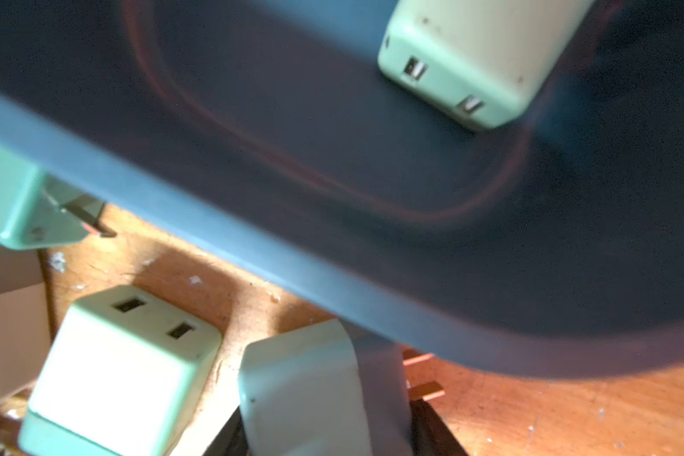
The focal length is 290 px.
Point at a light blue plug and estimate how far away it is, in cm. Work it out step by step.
Pixel: (305, 395)
Endpoints: (244, 432), (407, 388)
Apparent size = √((407 − 244)² + (432 − 388)²) = 169 px
Real size ≈ 4.5 cm
Depth = focal length × real size ÷ apparent size = 290 × 4.5 ÷ 169 = 7.7 cm
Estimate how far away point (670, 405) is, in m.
0.108
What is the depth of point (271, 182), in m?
0.091
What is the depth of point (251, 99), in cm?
9.5
